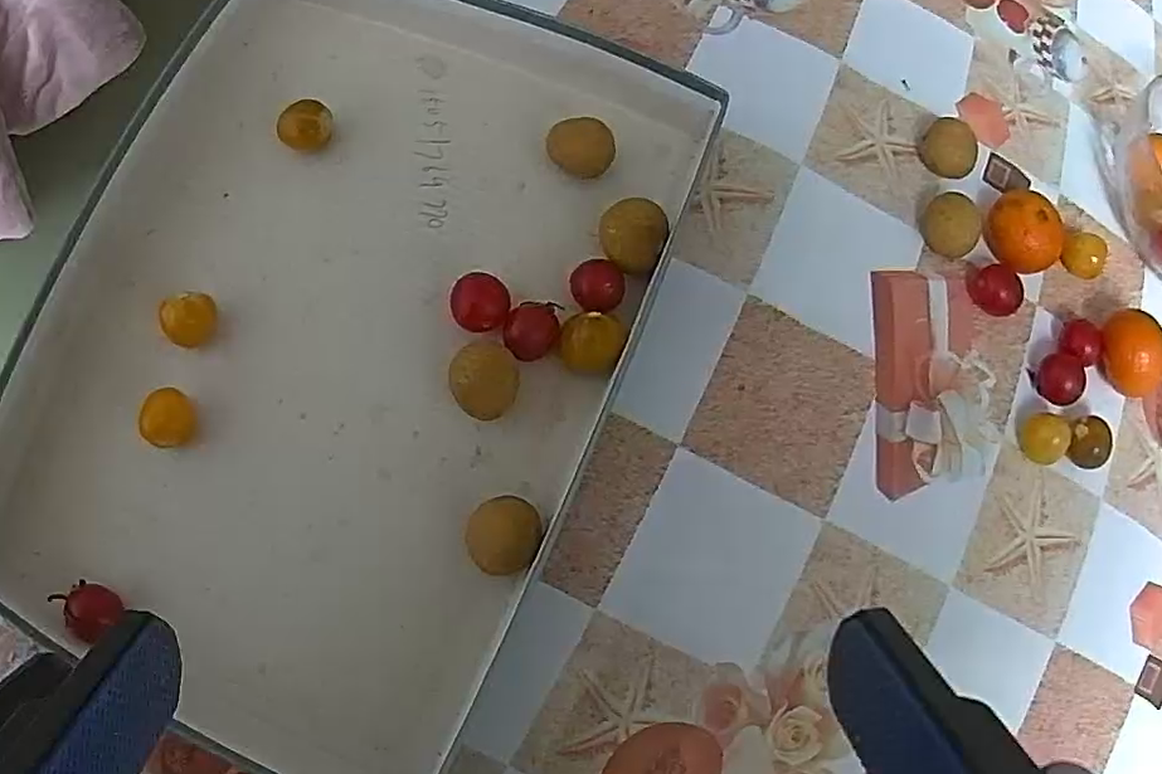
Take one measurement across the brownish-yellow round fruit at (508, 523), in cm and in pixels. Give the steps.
Real size: about 2.7 cm
Endpoints: (485, 570), (521, 498)
Apparent size = sqrt((521 - 485)^2 + (570 - 498)^2) = 80 px
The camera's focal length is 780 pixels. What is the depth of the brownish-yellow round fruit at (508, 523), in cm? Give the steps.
Depth = focal length * real size / apparent size = 780 * 2.7 / 80 = 26.3 cm
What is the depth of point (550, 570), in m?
0.269
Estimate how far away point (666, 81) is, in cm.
27.5
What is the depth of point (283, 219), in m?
0.290
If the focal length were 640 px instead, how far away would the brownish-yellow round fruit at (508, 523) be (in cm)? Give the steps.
Depth = focal length * real size / apparent size = 640 * 2.7 / 80 = 21.6 cm
